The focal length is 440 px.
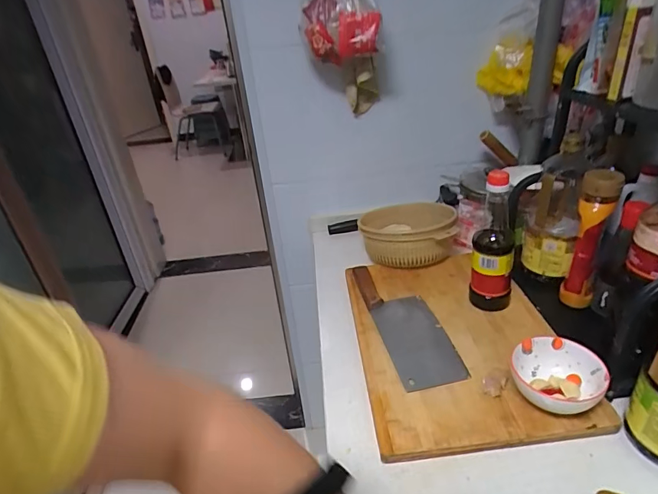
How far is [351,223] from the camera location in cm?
107.3

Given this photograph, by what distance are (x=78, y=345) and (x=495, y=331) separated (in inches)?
25.66

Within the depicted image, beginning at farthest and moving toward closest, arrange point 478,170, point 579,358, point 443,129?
point 443,129, point 478,170, point 579,358

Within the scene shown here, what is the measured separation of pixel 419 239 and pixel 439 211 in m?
0.14

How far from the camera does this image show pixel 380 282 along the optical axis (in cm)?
85.9

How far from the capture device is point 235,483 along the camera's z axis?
9.86 inches

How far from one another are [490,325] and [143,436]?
0.62 m

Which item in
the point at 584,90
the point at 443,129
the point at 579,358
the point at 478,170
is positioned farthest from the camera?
the point at 443,129

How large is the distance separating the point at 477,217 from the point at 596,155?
9.87 inches

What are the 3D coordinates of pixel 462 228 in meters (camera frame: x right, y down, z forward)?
(0.296, -0.040, 0.963)

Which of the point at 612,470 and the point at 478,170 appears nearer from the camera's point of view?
the point at 612,470

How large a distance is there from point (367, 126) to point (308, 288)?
452mm

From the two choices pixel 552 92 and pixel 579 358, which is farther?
pixel 552 92

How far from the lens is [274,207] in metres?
1.46

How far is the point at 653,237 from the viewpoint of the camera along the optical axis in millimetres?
535

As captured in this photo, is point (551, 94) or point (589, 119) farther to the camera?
point (551, 94)

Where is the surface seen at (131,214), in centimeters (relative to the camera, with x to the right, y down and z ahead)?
(-119.9, -19.9, 264.5)

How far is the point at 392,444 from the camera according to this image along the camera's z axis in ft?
1.82

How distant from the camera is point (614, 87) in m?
0.62

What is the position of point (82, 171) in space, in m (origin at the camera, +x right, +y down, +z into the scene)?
(-1.417, -0.433, 2.505)

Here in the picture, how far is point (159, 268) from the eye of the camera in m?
2.62

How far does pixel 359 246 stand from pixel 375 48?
40.7cm

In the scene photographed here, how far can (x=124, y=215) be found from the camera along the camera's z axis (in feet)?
8.65
